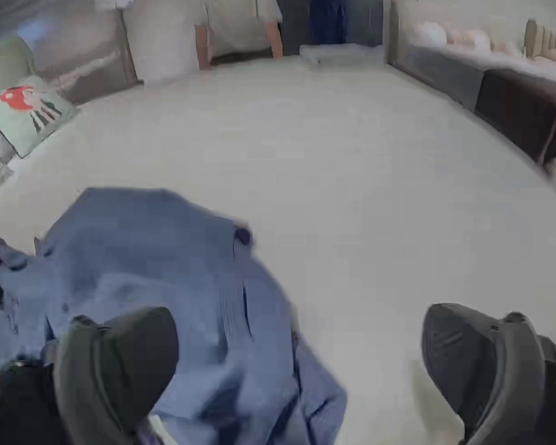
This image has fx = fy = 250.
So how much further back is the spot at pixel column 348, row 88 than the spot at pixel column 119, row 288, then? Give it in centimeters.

33.2 cm.

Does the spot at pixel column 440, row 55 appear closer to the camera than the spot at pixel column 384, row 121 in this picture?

No.

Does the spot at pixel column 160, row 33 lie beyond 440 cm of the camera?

No.

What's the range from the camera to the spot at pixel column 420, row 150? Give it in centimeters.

33.3 cm.

